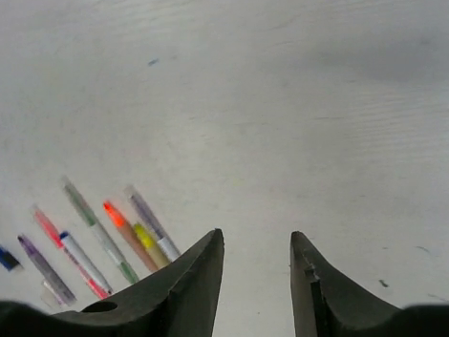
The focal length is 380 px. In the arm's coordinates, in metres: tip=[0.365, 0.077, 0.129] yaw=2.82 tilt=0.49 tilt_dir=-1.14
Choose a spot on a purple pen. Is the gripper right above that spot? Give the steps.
Purple pen: at (59, 288)
Going straight down, the gripper lands at: (325, 138)
Gap right in the picture: about -0.313 m
Gap up in the picture: about -0.239 m
Picture right, in the arm's axes = (cos(yaw), sin(yaw)) = (cos(2.82), sin(2.82)) = (-0.949, 0.316)
Picture up, in the arm's axes = (-sin(yaw), cos(yaw)) = (-0.316, -0.949)
Move = gap right * picture right + gap up * picture up = -0.313 * (-0.949, 0.316) + (-0.239) * (-0.316, -0.949) = (0.373, 0.128) m
Target = tip + move = (0.365, 0.077) + (0.373, 0.128) = (0.738, 0.205) m
Distance to move = sqrt(0.373^2 + 0.128^2) = 0.394 m
Lined up (within 0.02 m)? 0.394 >= 0.02, so no
